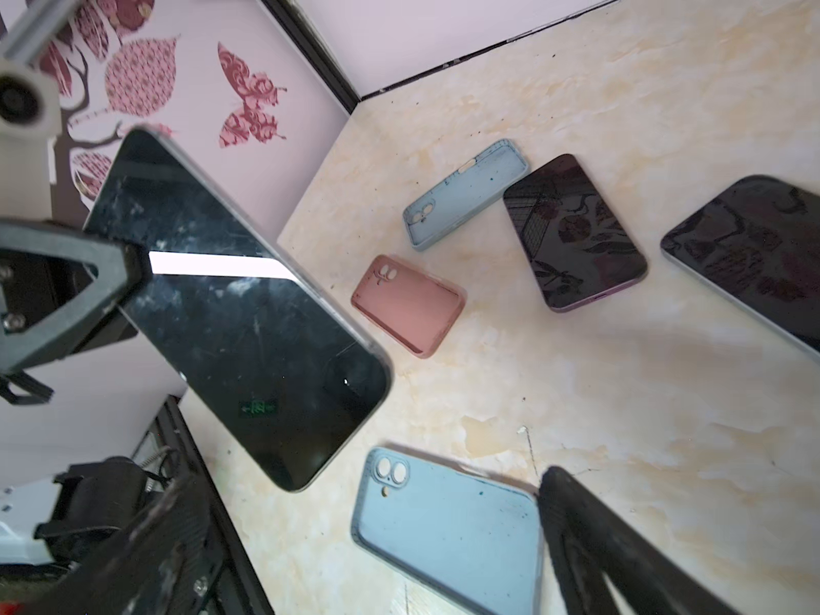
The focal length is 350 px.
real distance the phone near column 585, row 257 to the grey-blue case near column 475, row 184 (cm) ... 17
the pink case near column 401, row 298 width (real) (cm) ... 8
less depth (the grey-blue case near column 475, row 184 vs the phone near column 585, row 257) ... phone
